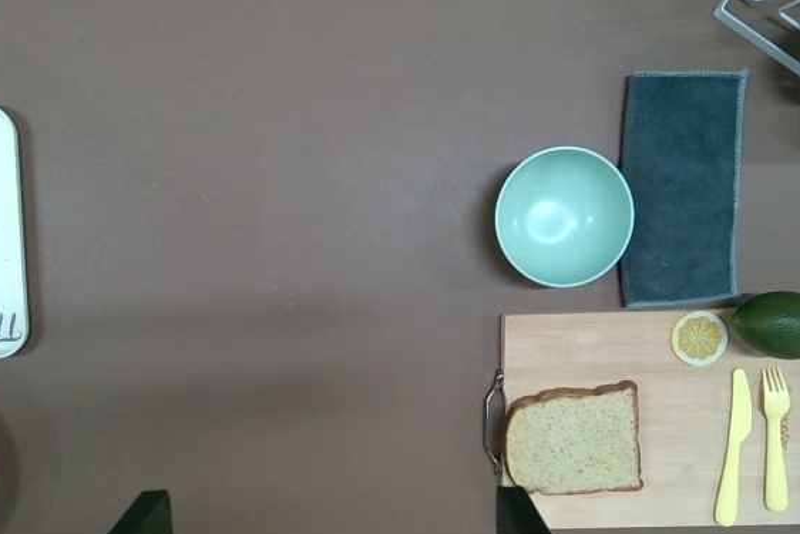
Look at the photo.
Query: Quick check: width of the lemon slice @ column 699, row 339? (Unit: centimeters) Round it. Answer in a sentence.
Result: The width of the lemon slice @ column 699, row 339 is 6 centimeters.
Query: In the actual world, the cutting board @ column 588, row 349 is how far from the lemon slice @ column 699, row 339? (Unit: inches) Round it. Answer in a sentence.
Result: The cutting board @ column 588, row 349 and the lemon slice @ column 699, row 339 are 5 inches apart.
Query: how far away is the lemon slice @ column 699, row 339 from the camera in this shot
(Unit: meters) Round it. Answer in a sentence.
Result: The lemon slice @ column 699, row 339 sits 0.58 meters from the camera.
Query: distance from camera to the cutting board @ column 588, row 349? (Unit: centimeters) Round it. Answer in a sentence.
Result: Seen from the camera, the cutting board @ column 588, row 349 lies at a depth of 58 centimeters.
